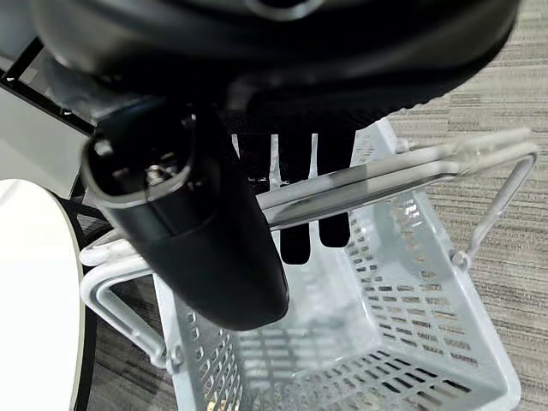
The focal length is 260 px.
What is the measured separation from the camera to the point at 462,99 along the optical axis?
0.65 metres

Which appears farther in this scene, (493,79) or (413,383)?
(493,79)

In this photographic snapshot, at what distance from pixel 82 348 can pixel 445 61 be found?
1.682ft

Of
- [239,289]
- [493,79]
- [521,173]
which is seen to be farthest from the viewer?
[493,79]

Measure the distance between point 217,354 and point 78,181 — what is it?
43.11 inches

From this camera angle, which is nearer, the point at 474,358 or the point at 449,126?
the point at 474,358

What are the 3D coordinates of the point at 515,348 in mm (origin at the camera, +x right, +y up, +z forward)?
(456, -258, 480)

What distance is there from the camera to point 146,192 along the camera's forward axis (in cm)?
4.6

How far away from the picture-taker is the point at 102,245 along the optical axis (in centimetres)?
10.4

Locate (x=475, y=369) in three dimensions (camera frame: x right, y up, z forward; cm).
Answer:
(18.6, -14.5, 23.6)

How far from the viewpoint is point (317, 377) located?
0.34 m

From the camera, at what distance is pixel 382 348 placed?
1.173ft

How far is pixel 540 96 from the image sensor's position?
1.918 ft

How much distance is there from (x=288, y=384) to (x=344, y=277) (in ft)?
0.57

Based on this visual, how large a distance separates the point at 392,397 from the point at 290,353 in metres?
0.16

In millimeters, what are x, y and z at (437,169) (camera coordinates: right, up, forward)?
(61, 16, 96)

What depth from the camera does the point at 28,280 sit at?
48.4 cm

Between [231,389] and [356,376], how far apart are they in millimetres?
152

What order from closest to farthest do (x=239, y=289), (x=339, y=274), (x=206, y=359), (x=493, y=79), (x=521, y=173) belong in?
(x=239, y=289) < (x=521, y=173) < (x=206, y=359) < (x=339, y=274) < (x=493, y=79)

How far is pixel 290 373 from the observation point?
0.39 metres

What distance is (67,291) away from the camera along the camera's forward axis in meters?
0.42

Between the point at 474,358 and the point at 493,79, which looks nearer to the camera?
the point at 474,358

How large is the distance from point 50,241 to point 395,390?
606 mm
